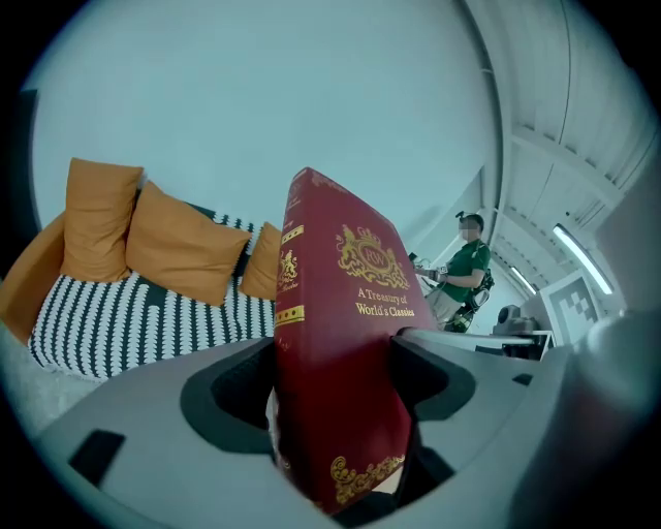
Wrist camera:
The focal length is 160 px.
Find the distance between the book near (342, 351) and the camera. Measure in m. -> Roughly 0.072 m from the viewpoint.
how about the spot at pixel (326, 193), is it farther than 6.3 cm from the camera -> yes
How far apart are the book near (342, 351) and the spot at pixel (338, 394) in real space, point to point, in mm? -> Roughly 21 mm.
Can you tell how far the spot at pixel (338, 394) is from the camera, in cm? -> Its depth is about 6.1 cm.
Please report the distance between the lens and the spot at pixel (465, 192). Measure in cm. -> 165.9 cm or so.
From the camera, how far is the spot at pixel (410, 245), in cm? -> Maybe 162.6 cm.
